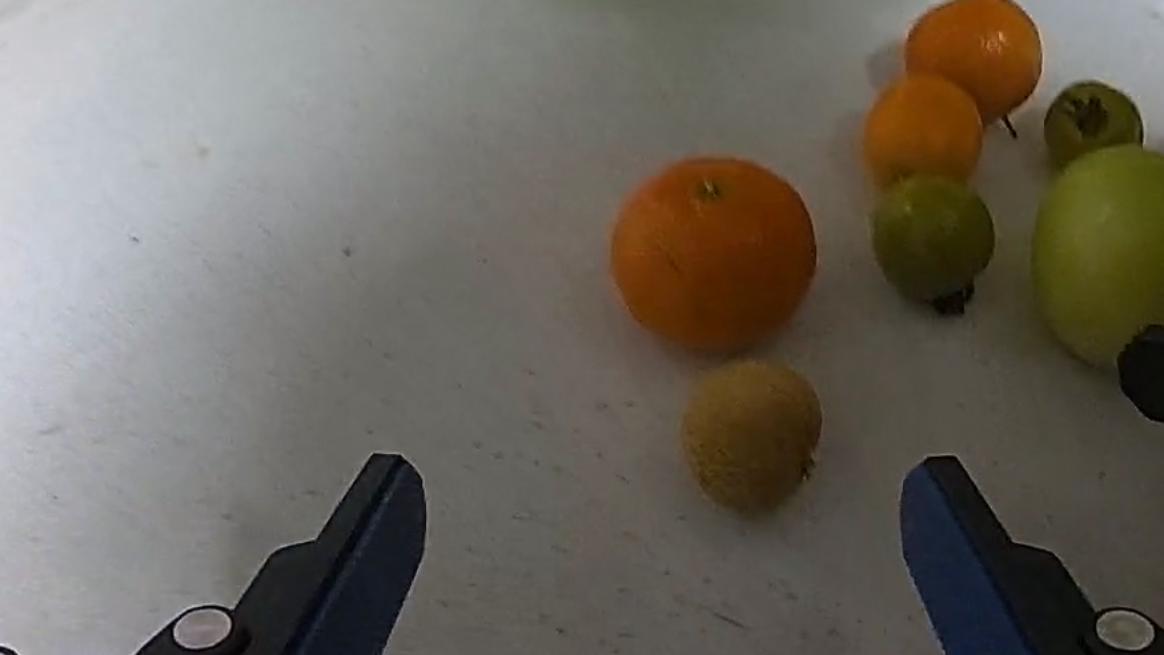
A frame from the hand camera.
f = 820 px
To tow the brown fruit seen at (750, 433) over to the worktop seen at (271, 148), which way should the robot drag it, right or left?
left
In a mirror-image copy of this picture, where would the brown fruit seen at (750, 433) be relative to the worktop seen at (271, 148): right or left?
left
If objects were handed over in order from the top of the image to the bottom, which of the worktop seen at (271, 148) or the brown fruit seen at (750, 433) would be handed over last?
the brown fruit
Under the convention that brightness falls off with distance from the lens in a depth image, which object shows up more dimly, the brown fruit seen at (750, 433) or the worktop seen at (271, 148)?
the worktop
